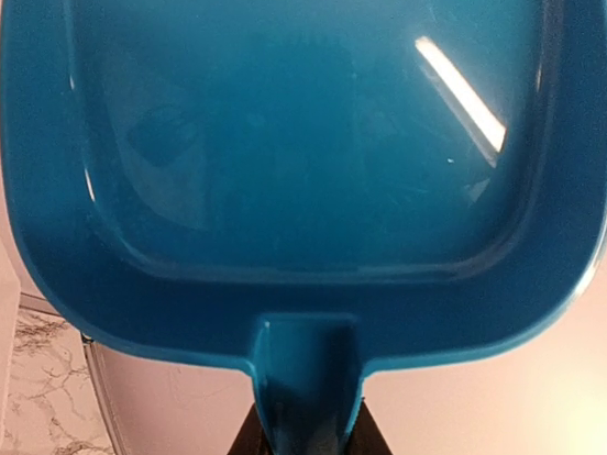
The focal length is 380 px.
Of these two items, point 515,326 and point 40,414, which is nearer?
point 515,326

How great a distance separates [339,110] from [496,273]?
49 millimetres

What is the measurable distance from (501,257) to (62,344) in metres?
0.595

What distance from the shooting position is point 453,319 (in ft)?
0.221

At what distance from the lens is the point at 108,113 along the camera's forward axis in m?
0.075

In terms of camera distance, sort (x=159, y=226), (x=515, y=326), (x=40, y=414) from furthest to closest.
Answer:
1. (x=40, y=414)
2. (x=159, y=226)
3. (x=515, y=326)

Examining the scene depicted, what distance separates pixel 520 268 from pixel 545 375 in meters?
0.432

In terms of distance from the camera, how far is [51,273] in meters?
0.060

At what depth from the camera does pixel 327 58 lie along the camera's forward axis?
0.235 ft

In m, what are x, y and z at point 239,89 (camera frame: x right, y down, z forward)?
(-0.013, -0.028, 0.074)

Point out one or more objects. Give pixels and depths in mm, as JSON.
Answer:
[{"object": "dustpan", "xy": [311, 126], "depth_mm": 75}]

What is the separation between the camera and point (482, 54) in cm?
7.0

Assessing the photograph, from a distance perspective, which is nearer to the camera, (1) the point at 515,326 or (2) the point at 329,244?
(1) the point at 515,326

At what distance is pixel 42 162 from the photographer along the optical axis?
63mm

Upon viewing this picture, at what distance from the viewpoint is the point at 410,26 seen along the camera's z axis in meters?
0.069

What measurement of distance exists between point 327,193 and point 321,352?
0.032 m

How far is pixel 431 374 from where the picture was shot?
42.3 centimetres

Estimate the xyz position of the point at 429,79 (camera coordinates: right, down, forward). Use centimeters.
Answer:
(2.6, -3.1, 7.2)
